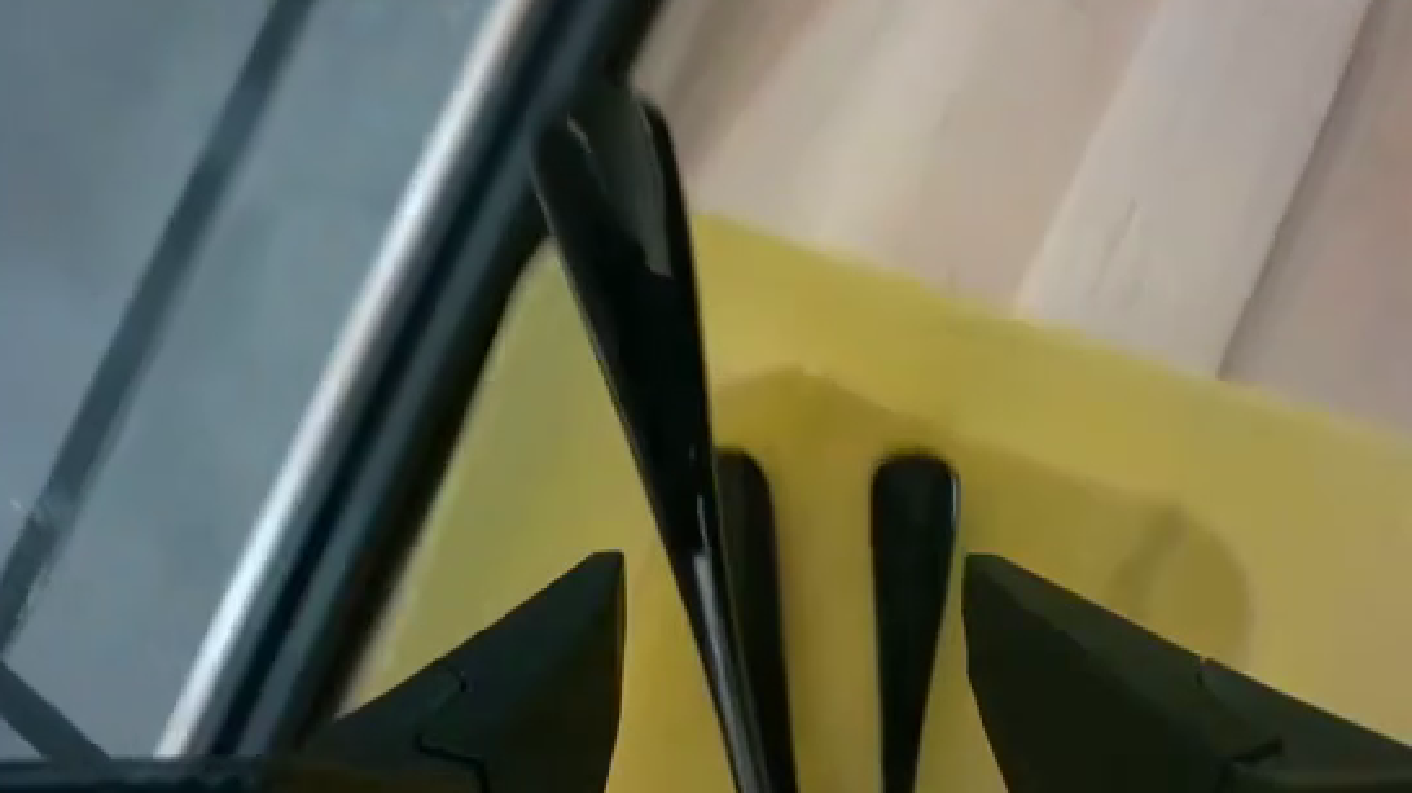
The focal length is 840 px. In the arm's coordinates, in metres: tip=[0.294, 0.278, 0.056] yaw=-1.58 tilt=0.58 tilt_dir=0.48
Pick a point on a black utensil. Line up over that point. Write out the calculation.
Black utensil: pixel (915, 485)
Where the gripper would land: (860, 583)
Error right in the picture ≈ 0.012 m
Error up in the picture ≈ 0.018 m
Picture right, in the arm's axes = (cos(yaw), sin(yaw)) = (cos(-1.58), sin(-1.58)) = (-0.009, -1.000)
Picture up, in the arm's axes = (-sin(yaw), cos(yaw)) = (1.000, -0.009)
Move = error right × picture right + error up × picture up = 0.012 × (-0.009, -1.000) + 0.018 × (1.000, -0.009) = (0.018, -0.012) m
Goal = tip + move = (0.294, 0.278) + (0.018, -0.012) = (0.312, 0.266) m
Distance to move = √(0.018² + (-0.012)²) = 0.022 m
Lined up to begin with (within 0.02 m)? 0.022 ≥ 0.02, so no
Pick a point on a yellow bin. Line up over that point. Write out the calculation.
Yellow bin: pixel (1314, 550)
Where the gripper would land: (860, 583)
Error right in the picture ≈ 0.079 m
Error up in the picture ≈ 0.006 m
Picture right, in the arm's axes = (cos(yaw), sin(yaw)) = (cos(-1.58), sin(-1.58)) = (-0.009, -1.000)
Picture up, in the arm's axes = (-sin(yaw), cos(yaw)) = (1.000, -0.009)
Move = error right × picture right + error up × picture up = 0.079 × (-0.009, -1.000) + 0.006 × (1.000, -0.009) = (0.005, -0.079) m
Goal = tip + move = (0.294, 0.278) + (0.005, -0.079) = (0.299, 0.199) m
Distance to move = √(0.005² + (-0.079)²) = 0.079 m
Lined up to begin with (within 0.02 m)? 0.079 ≥ 0.02, so no
